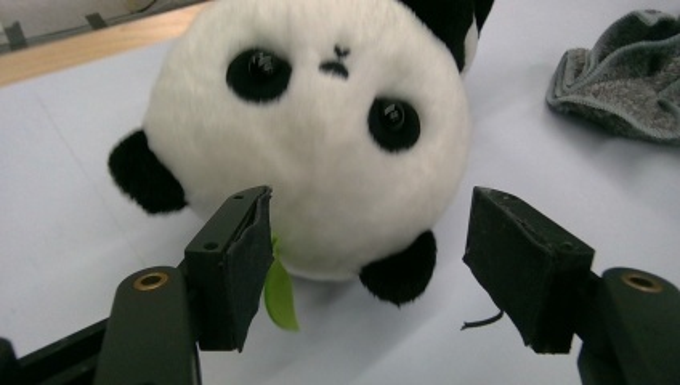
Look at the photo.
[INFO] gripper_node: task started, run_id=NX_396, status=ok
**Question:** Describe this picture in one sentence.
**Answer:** A black and white panda plush toy lies upside down on a white surface between two black gripper fingers, with a grey cloth off to the right.

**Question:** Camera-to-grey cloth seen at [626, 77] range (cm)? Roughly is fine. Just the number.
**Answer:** 24

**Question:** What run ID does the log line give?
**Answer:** NX_396

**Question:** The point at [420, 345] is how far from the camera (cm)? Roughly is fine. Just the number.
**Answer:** 18

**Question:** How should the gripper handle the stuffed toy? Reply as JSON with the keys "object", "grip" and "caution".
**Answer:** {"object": "panda plush toy", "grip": "open wide and close gently around the soft body", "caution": "avoid pressing on or scratching the shiny eyes"}

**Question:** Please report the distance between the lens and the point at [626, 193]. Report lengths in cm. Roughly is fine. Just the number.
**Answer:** 23

